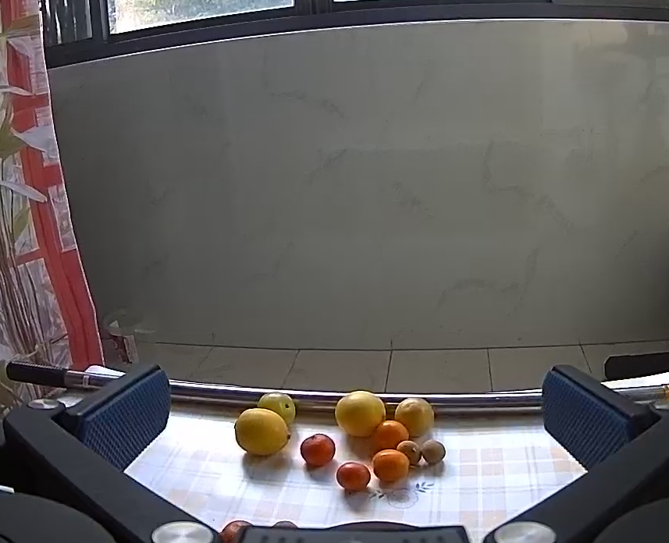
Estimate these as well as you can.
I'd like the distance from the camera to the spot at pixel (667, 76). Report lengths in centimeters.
135.7 centimeters

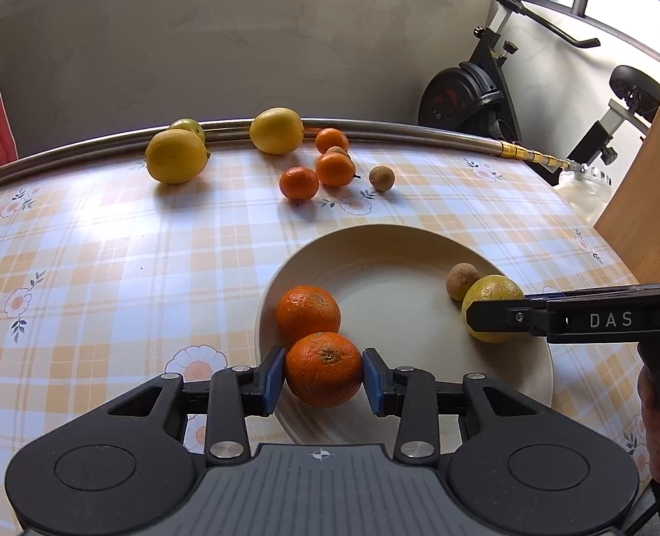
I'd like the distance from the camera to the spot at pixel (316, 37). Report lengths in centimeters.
107.7 centimeters

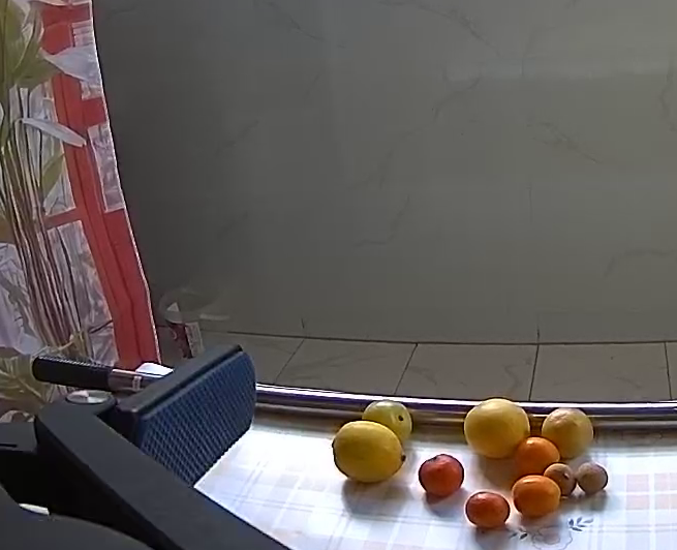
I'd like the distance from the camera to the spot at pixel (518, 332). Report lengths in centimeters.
179.5 centimeters

